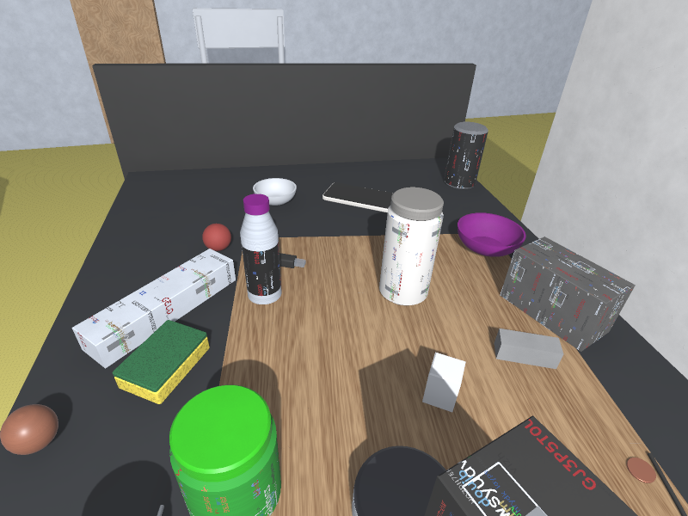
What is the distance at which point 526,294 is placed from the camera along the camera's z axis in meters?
0.559

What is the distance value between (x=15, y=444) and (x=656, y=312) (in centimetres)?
99.0

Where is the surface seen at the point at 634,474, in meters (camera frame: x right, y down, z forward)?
(0.269, 0.201, 0.392)

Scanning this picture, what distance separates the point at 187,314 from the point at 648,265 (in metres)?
0.839

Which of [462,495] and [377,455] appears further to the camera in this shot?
[377,455]

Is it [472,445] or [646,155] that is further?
[646,155]

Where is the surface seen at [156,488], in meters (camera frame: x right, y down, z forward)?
(-0.164, 0.201, 0.368)

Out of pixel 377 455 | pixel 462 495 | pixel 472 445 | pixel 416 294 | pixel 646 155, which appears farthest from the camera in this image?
pixel 646 155

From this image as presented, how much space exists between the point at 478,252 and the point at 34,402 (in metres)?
0.595

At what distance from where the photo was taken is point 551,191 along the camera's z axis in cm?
106.8

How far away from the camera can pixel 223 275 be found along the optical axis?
0.579 metres

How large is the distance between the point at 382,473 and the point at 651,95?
32.98 inches

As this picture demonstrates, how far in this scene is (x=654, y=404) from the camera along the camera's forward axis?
459 mm

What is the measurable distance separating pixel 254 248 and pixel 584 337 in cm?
41.0

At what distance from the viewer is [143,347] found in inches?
18.21

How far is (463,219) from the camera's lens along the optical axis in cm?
70.8

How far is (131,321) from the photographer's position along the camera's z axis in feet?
1.574

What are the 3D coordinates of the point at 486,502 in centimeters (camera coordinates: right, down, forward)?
(5.9, 10.1, 17.5)

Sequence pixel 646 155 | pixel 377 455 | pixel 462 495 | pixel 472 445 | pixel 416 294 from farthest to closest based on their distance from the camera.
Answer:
pixel 646 155, pixel 416 294, pixel 472 445, pixel 377 455, pixel 462 495

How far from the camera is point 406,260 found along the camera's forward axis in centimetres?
52.4

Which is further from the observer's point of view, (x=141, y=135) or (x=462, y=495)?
(x=141, y=135)

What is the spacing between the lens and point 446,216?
78.2 centimetres

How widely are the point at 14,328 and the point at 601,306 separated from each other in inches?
67.35
